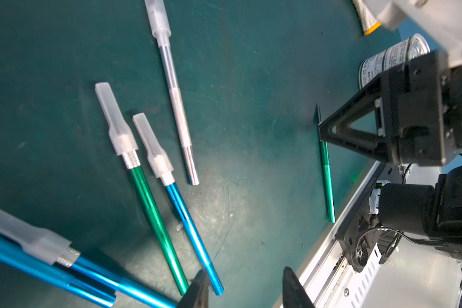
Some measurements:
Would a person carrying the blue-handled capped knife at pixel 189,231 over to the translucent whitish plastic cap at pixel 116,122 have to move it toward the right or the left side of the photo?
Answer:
left
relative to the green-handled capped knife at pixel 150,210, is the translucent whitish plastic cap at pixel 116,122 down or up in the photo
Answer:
up
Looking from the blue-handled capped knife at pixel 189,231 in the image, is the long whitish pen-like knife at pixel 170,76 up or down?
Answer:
up
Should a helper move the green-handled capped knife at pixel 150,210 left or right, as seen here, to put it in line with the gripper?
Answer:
right
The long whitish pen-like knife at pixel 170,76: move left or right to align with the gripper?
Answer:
right
